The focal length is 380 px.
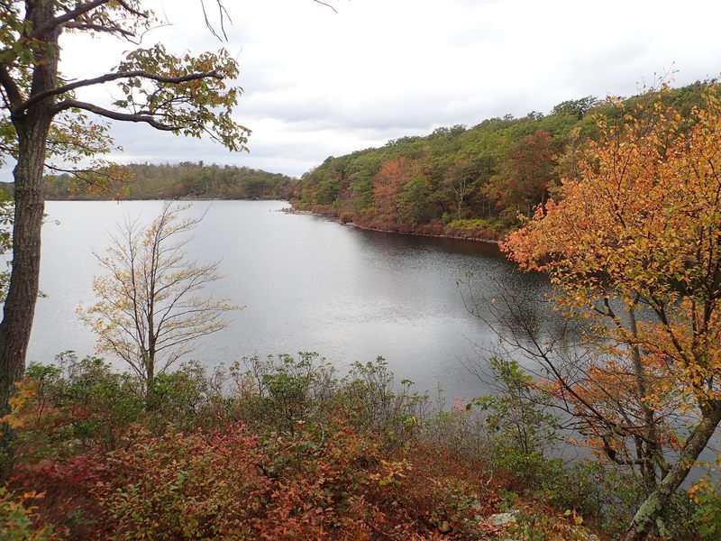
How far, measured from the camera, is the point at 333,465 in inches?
238

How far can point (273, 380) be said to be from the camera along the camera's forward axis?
8.91m

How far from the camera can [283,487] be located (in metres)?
5.29

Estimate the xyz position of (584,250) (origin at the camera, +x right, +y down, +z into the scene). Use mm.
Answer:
(4828, -437, 8242)

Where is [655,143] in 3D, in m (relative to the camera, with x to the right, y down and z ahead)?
(5.49, -2.36, 7.12)

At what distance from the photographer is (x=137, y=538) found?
13.5ft

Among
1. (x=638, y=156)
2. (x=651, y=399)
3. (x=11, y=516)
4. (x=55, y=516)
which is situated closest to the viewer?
(x=11, y=516)

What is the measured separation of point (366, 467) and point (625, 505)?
5482 mm

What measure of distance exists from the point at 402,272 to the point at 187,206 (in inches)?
777

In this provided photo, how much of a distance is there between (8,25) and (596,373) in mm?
11412

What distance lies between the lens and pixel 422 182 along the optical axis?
171 feet

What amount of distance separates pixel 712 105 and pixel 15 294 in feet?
30.7

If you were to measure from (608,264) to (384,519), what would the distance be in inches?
258

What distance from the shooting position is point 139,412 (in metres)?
7.63

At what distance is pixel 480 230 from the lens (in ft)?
151

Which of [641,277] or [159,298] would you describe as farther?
[159,298]

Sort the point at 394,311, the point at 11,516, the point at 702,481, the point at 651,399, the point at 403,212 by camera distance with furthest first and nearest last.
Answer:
the point at 403,212 > the point at 394,311 > the point at 651,399 > the point at 702,481 > the point at 11,516

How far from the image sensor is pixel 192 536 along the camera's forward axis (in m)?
4.32

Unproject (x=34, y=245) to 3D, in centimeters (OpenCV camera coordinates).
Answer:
(-362, -28, 425)

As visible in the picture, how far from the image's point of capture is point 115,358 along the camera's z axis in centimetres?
1595

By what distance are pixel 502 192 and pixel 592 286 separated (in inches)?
1545

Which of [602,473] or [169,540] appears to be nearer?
[169,540]

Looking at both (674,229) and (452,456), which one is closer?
(674,229)
